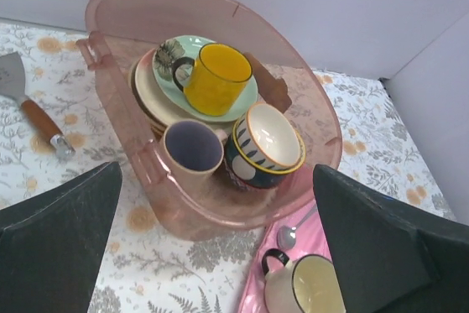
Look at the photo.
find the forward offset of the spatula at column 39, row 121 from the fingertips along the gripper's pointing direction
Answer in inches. 9.2
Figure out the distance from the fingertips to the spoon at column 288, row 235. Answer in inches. 16.9
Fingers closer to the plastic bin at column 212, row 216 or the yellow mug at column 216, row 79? plastic bin
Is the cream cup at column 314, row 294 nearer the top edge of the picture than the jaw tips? no
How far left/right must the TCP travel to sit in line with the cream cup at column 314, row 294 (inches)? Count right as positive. 5.3
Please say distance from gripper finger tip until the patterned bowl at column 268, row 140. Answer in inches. 13.5
